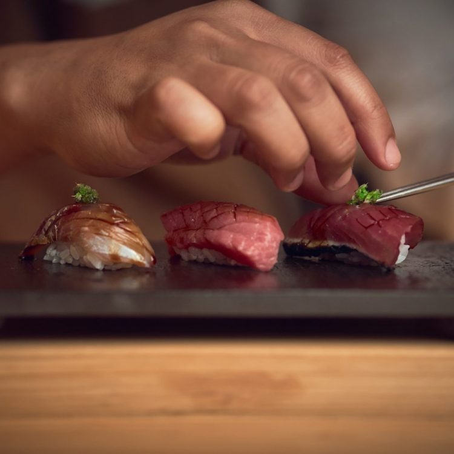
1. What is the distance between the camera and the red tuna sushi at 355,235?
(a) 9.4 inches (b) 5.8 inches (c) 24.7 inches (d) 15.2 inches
d
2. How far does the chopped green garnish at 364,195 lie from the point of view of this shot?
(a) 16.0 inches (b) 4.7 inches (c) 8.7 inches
a
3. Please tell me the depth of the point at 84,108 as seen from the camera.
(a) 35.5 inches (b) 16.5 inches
b
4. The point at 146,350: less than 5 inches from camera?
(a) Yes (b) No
b
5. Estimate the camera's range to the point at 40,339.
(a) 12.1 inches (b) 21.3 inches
a
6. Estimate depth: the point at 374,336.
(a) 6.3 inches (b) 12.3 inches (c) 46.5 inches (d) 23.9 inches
b
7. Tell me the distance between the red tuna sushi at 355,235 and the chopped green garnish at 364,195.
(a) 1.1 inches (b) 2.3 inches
a
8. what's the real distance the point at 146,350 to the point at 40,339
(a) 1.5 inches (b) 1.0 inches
a
